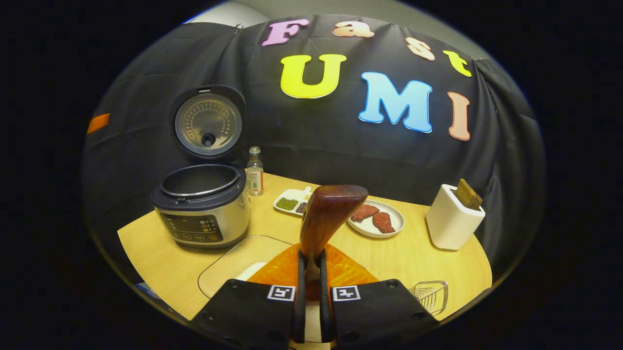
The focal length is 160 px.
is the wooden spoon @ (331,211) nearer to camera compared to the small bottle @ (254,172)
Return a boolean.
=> True
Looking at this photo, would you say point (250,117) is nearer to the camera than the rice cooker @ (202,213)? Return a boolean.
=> False
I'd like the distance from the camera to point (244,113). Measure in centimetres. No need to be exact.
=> Roughly 33 centimetres from the viewpoint.
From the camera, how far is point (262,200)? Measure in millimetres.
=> Depth: 563 millimetres.
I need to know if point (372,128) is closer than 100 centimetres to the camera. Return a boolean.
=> True
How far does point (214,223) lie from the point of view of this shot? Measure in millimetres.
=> I'd estimate 245 millimetres.
